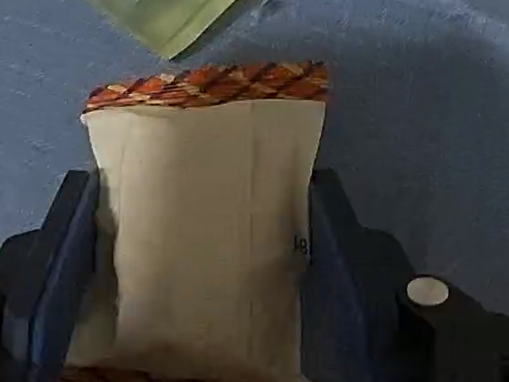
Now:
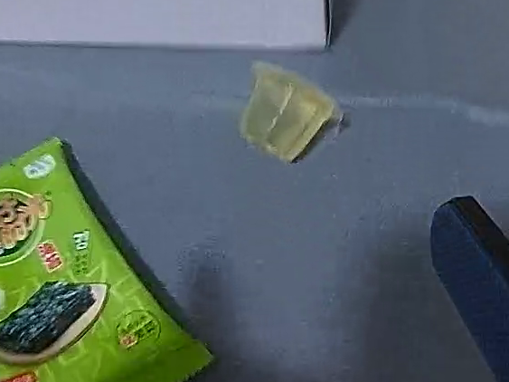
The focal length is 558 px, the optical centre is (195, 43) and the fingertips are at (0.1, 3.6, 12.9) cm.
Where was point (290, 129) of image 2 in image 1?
[175, 3]
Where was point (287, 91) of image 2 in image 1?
out of view
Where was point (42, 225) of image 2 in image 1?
out of view
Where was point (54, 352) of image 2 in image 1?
out of view
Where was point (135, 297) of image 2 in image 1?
out of view
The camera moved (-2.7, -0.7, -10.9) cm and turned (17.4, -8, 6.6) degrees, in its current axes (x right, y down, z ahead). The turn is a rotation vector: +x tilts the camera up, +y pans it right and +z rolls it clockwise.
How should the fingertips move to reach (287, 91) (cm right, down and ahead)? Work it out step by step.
In image 1: out of view, so can't triangulate
Estimated depth ≈ 24.6 cm
Right of the camera = (x - centre x) · depth / focal length = (287 - 195) · 24.6 / 558 = 4.1 cm
Down from the camera = (y - centre y) · depth / focal length = (91 - 43) · 24.6 / 558 = 2.1 cm
Offset = (right, down, depth) - fingertips = (4.1, 2.1, 24.6) - (0.1, 3.6, 12.9) = (4.0, -1.5, 11.7) cm
Between the fingers? no
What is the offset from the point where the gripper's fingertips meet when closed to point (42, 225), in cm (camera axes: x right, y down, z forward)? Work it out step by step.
In image 1: out of view, so can't triangulate
Estimated depth ≈ 23.1 cm
Right of the camera ≈ -6.8 cm
Down from the camera ≈ 8.0 cm
Offset = (right, down, depth) - fingertips = (-6.8, 8.0, 23.1) - (0.1, 3.6, 12.9) = (-6.9, 4.4, 10.2) cm
Between the fingers? no
